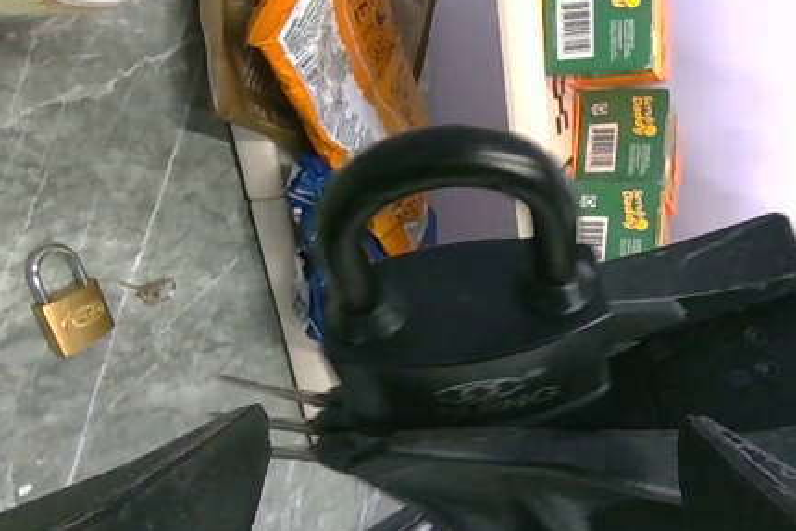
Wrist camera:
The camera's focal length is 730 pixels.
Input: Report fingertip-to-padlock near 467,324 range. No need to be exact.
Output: Around 0.03 metres to the padlock near 467,324.
